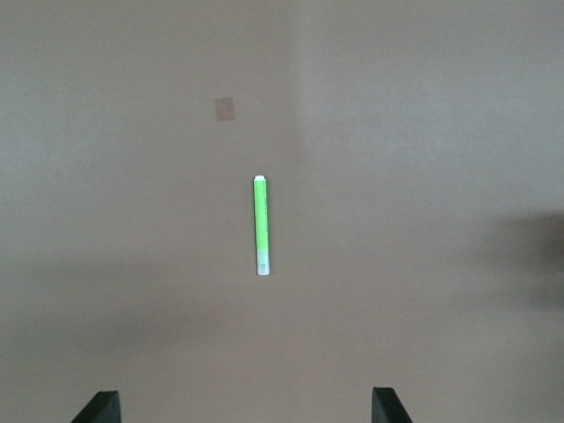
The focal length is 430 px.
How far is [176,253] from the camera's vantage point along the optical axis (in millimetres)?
569

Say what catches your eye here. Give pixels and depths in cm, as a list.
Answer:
- light green pen (262, 226): 56.8 cm
- brown table (225, 109): 56.1 cm

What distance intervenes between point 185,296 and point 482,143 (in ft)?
1.490

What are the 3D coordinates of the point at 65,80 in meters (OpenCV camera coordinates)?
(-0.279, -0.168, 0.548)

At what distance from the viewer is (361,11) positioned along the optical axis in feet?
1.848

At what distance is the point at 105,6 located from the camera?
0.546 metres

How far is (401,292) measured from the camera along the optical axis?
58.9 cm

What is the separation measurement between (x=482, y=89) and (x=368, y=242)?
0.834 ft

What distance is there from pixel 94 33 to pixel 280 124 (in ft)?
0.863

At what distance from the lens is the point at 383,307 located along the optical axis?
589 millimetres

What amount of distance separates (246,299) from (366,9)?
1.357ft

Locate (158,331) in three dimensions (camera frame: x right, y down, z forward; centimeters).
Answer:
(-17.1, 16.6, 57.4)

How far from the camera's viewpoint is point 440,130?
1.899 ft

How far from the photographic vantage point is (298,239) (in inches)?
22.71

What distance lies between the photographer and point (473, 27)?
0.573m
